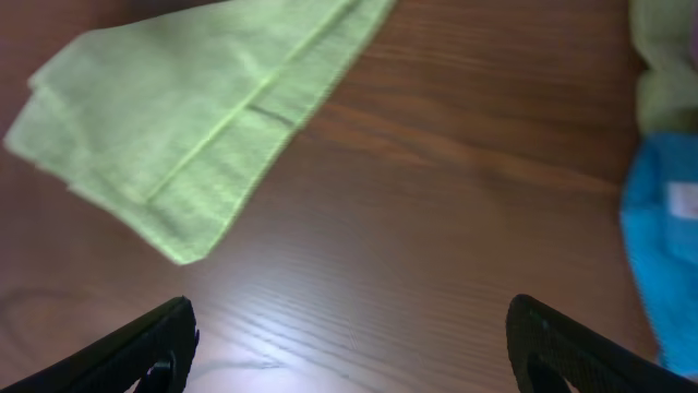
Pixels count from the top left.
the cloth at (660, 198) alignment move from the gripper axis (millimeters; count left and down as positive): [-195, 21]
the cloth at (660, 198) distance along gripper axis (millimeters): 128
